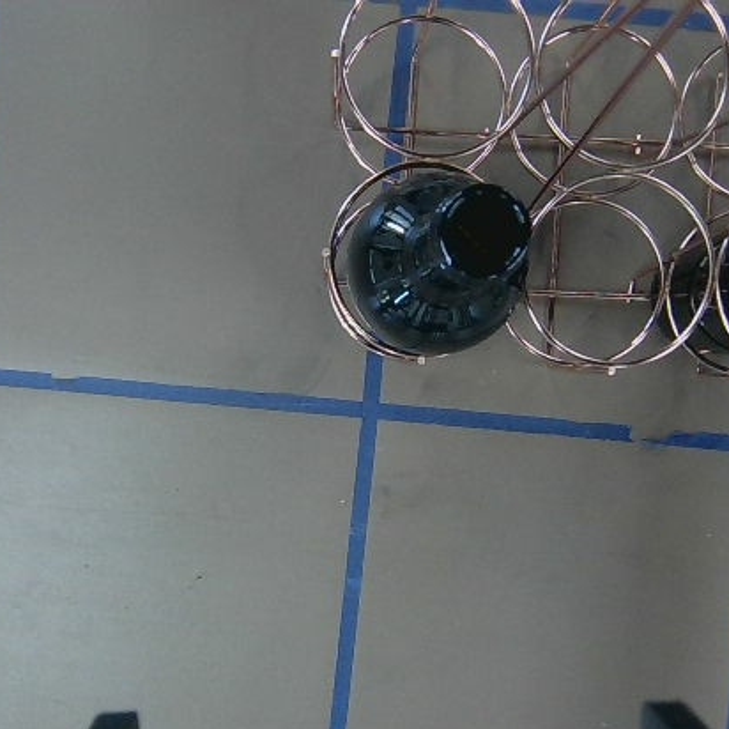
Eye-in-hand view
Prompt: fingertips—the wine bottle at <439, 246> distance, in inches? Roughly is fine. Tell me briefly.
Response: 5 inches in a straight line.

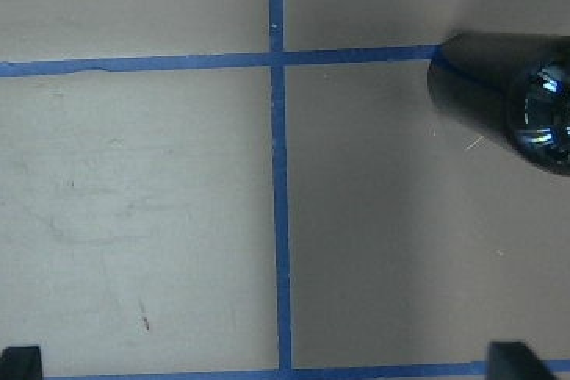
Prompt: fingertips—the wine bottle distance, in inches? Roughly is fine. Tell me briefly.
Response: 10 inches in a straight line.

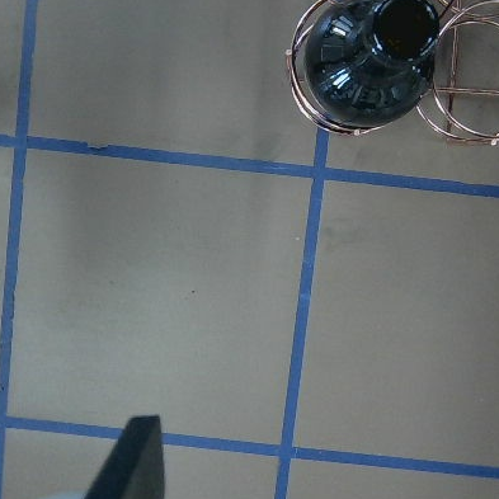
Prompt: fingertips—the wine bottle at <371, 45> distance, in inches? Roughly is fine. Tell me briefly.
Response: 6 inches in a straight line.

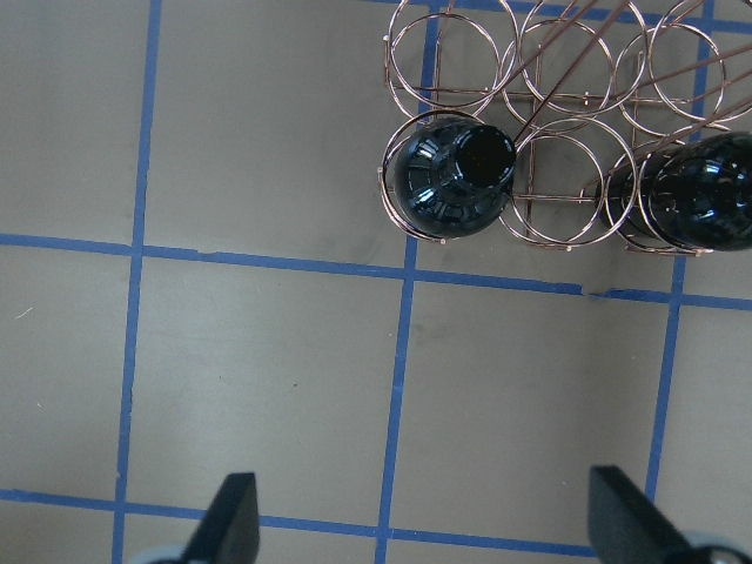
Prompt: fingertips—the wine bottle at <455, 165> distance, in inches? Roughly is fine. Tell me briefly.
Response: 5 inches in a straight line.

